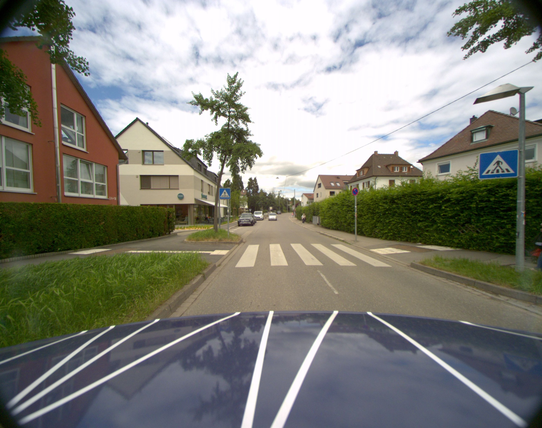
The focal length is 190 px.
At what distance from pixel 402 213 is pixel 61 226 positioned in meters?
13.9

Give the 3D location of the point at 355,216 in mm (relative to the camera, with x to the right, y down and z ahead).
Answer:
(5463, 28, 12465)

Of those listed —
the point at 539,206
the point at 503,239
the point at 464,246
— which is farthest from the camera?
the point at 464,246

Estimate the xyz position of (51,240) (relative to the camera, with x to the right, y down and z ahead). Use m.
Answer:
(-7.69, 0.86, 6.63)

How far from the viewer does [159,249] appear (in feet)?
28.8

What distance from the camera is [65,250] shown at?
7.01 meters

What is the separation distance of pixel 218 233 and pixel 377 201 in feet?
29.9

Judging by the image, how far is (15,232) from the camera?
586 cm

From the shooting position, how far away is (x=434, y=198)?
25.1 feet

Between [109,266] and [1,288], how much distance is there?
5.08 feet

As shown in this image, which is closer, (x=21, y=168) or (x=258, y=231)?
(x=21, y=168)

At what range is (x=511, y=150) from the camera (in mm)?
16701

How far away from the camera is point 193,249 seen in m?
8.73

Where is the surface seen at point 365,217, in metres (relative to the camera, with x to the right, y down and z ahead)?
(5.65, 0.10, 11.51)

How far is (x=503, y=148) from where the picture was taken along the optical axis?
56.1ft

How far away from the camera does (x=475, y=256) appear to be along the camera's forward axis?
6.57 metres

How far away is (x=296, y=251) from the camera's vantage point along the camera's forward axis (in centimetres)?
812

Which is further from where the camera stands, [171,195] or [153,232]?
[171,195]

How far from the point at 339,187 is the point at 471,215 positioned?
4978cm

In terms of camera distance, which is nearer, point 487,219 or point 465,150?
point 487,219

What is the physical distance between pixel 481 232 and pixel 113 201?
19850mm

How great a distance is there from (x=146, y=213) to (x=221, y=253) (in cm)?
546

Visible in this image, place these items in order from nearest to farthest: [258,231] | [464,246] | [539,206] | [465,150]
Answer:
1. [539,206]
2. [464,246]
3. [258,231]
4. [465,150]
